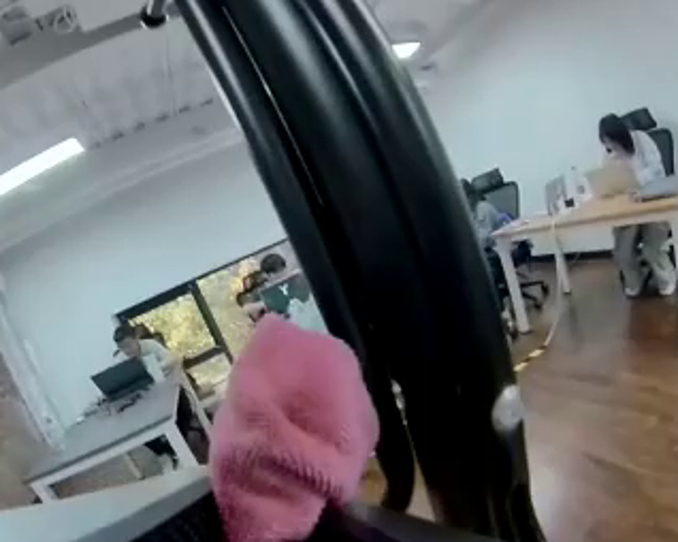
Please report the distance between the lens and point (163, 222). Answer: 3.18 m
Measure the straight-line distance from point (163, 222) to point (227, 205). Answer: 0.75 m
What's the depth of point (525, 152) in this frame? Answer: 3.31 m
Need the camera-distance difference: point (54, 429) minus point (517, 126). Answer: -2.18 m
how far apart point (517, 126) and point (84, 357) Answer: 5.20 m
